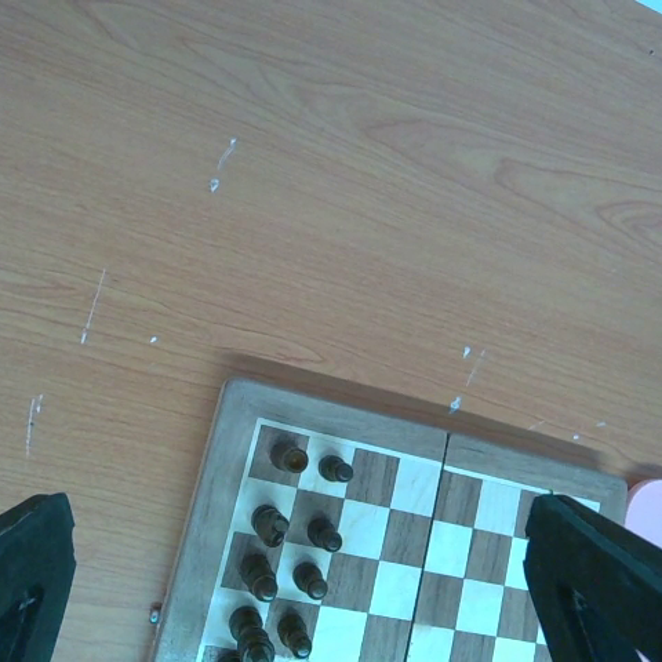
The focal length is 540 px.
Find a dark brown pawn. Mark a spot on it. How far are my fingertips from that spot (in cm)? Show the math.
Where the fingertips would meet: pixel (300, 528), depth ~ 9.5 cm
Dark brown pawn: pixel (324, 537), depth ~ 29.8 cm
Forward = object depth - fingertip depth = 29.8 - 9.5 = 20.3 cm
Right of the fingertips ~ 1.5 cm
Down from the fingertips ~ 7.8 cm
Distance = sqrt(forward**2 + right**2 + down**2) = sqrt(20.3**2 + 1.5**2 + 7.8**2) = 21.8 cm
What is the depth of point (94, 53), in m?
0.34
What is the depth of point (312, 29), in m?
0.38
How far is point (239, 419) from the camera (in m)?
0.31
